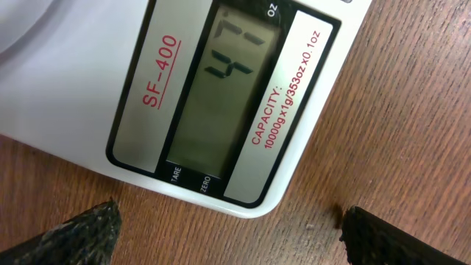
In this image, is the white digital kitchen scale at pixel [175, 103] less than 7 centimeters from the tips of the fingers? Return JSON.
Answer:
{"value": true}
